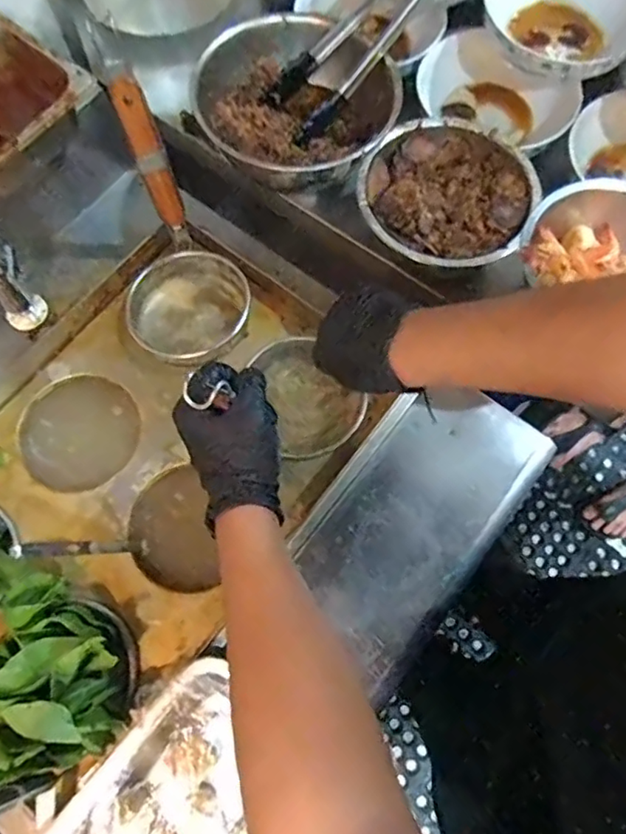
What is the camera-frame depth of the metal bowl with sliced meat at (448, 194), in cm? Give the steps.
Edges: (355, 190), (542, 190)
True size parallel to the image plane ≈ 18.6 cm
Apparent size = 542 - 355 = 187 px
Focal length ≈ 590 px
Distance = focal length · true size / apparent size = 590 · 18.6 / 187 = 58.7 cm
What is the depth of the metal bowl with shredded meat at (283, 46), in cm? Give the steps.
Edges: (190, 99), (403, 99)
True size parallel to the image plane ≈ 22.4 cm
Apparent size = 403 - 190 = 213 px
Distance = focal length · true size / apparent size = 590 · 22.4 / 213 = 62.0 cm
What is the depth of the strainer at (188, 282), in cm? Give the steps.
Edges: (135, 79), (157, 360)
True size parallel to the image plane ≈ 29.8 cm
Apparent size = √((157 - 135)² + (360 - 79)²) = 282 px
Distance = focal length · true size / apparent size = 590 · 29.8 / 282 = 62.3 cm
